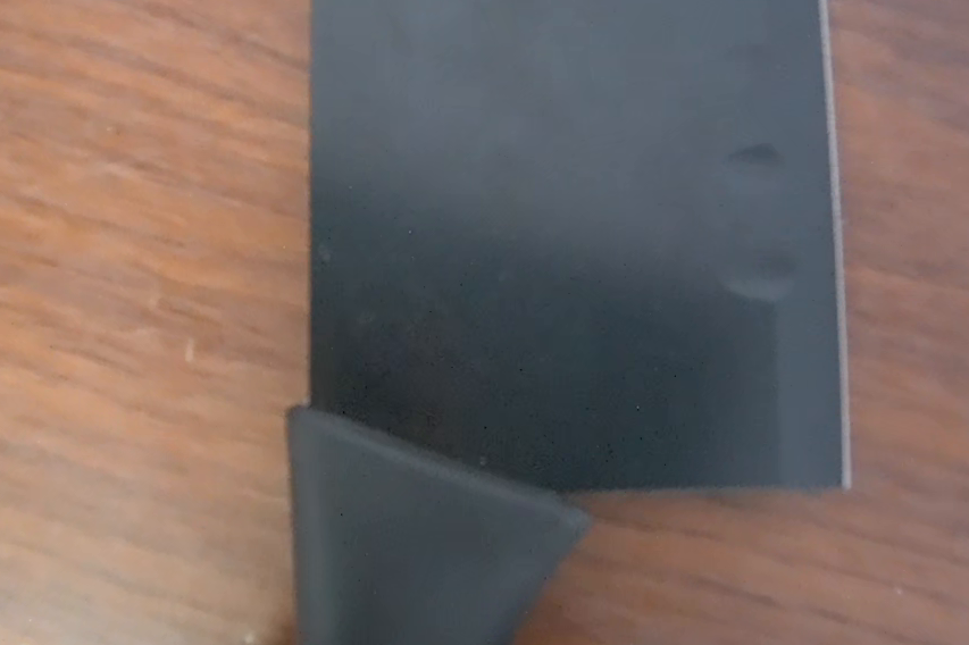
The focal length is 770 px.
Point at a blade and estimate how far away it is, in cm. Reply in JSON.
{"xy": [579, 229], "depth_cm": 9.8}
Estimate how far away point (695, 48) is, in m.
0.100
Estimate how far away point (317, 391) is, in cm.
9.5
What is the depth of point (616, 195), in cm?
9.8
